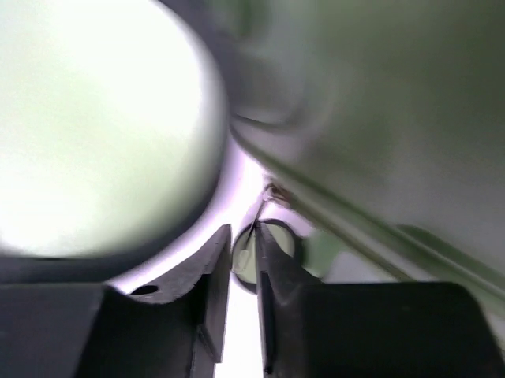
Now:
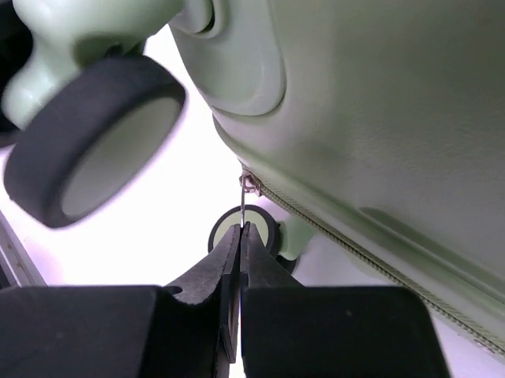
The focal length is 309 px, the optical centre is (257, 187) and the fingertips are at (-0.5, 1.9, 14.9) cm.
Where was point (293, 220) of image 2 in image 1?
[317, 235]
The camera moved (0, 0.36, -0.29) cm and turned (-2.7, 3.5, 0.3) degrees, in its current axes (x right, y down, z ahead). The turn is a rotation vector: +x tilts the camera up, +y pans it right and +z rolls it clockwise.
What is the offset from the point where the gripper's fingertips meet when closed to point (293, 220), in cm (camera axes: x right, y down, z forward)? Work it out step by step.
Same point in image 1: (317, 235)
Lens distortion: small
Without the rotation = (317, 235) rotated by (2.7, -3.5, -0.3) degrees = (298, 220)
Disparity in x = 298 - 293 = 5 px, too small to triangulate
Depth by eye ~ 24.9 cm
Right of the camera = (x - centre x) * depth / focal length = (293 - 257) * 24.9 / 309 = 2.9 cm
Down from the camera = (y - centre y) * depth / focal length = (220 - 187) * 24.9 / 309 = 2.7 cm
From the fingertips = (right, down, depth) - fingertips = (2.9, 2.7, 24.9) - (-0.5, 1.9, 14.9) = (3.4, 0.8, 10.0) cm
Would the fingertips close on that exact spot? no
